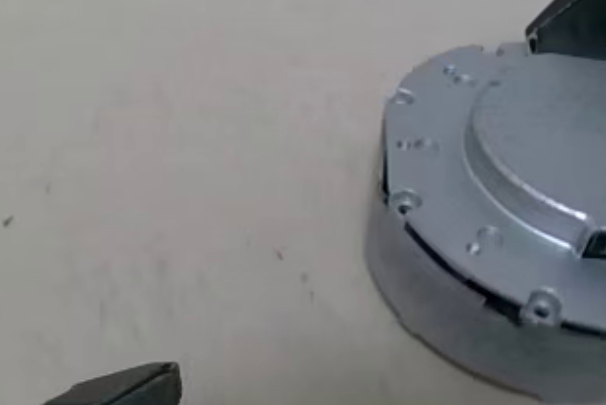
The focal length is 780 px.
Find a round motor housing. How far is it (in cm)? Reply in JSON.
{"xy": [517, 153], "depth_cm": 14.7}
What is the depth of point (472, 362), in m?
0.16
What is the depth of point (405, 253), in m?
0.15
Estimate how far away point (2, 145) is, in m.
0.18
